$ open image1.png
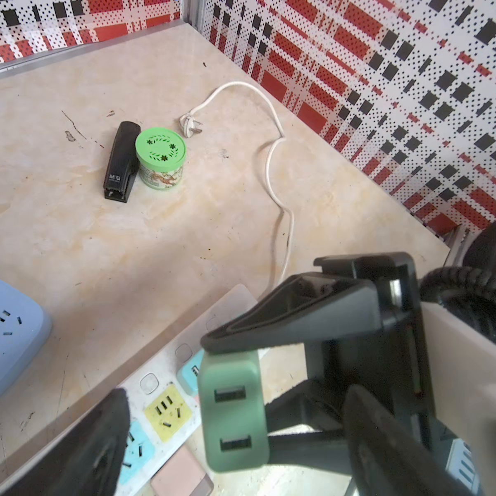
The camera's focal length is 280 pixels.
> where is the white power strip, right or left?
left
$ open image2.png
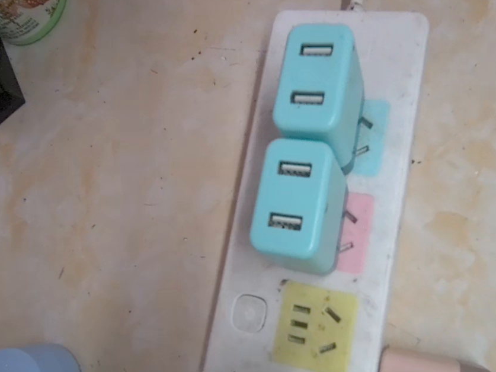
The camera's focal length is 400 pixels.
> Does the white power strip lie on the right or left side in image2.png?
right
